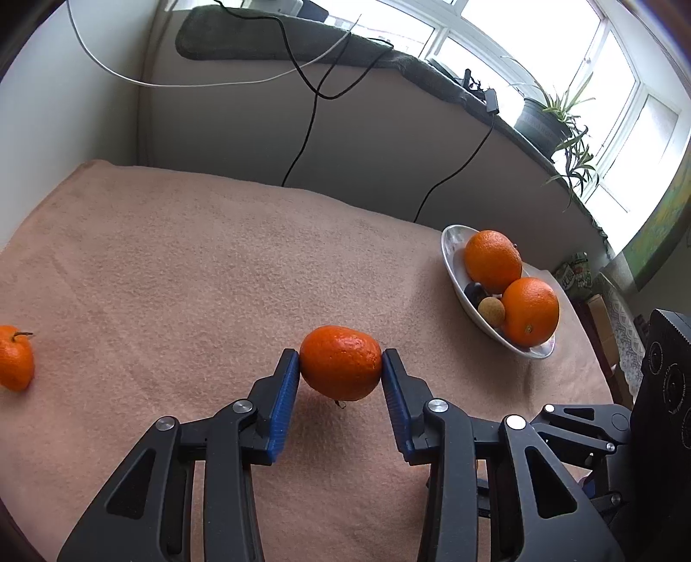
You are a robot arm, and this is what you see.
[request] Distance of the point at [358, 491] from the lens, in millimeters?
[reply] It's roughly 107mm from the lens.
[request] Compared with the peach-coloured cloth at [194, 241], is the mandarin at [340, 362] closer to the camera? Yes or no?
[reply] yes
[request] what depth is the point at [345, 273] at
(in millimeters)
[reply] Its depth is about 207mm.
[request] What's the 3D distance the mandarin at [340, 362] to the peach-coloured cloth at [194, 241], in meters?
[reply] About 0.139m apart.
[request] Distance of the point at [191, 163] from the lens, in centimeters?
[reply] I'd estimate 33.2cm.
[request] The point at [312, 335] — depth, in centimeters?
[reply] Close to 11.8cm.
